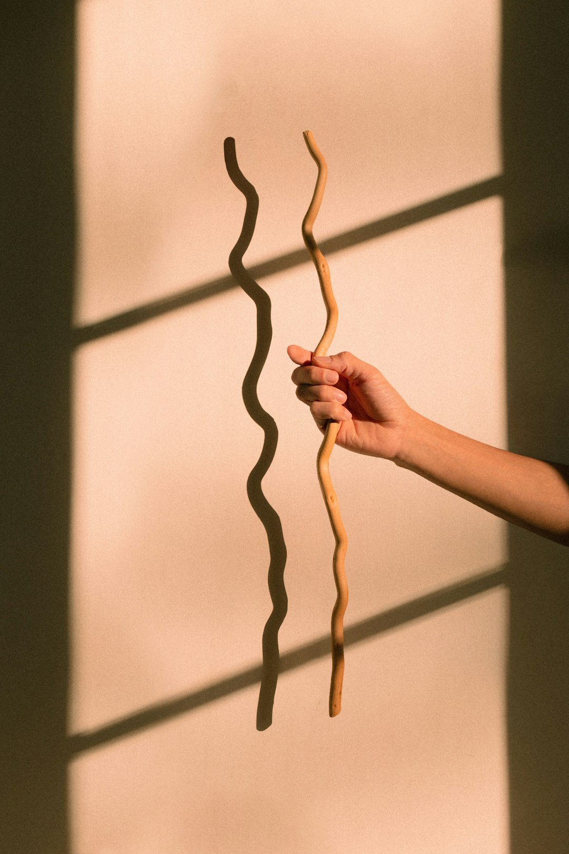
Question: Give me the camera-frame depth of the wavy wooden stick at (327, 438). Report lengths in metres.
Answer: about 0.790 m

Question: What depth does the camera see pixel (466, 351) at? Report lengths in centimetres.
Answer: about 87.3 cm

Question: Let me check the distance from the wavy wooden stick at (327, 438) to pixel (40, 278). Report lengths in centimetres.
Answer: about 38.6 cm

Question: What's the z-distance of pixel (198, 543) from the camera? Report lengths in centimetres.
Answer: about 86.4 cm

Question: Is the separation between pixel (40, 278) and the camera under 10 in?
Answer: no

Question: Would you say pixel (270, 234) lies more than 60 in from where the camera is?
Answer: no

